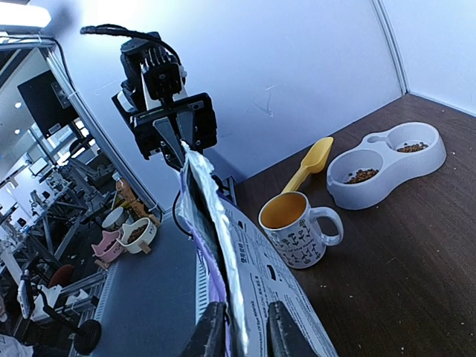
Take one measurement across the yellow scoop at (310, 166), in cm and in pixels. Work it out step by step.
True size ≈ 5.0 cm
Edge pixels: (302, 161), (318, 172)
Size in pixels = √((318 - 302)² + (172 - 161)²) = 19 px
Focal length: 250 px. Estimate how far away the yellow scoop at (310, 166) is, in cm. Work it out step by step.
Distance from the camera = focal length × true size / size in pixels = 250 × 5.0 / 19 = 65.8 cm
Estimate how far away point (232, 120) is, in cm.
76.6
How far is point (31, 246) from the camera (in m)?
2.323
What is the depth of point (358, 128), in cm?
71.5
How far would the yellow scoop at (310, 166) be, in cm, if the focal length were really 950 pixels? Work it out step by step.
Distance from the camera = focal length × true size / size in pixels = 950 × 5.0 / 19 = 250.0 cm
